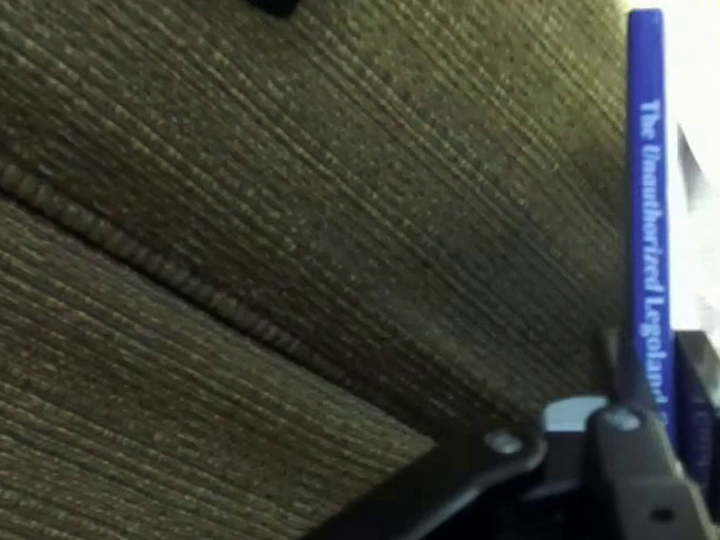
**Pixel <499, 322> or pixel <653, 368>: which one is farther away from the camera?**
The more distant is pixel <499, 322>.

**Compared with pixel <330, 420>, is the blue book @ <649, 206> farther from the camera?**
nope

**Estimate depth: pixel <409, 90>.**
I'd say 8.9 in.

**Tell me if pixel <78, 214> is beyond 10 in from the camera.**
nope

**Depth to pixel <136, 217>, please.**
Estimated at 7.9 in.

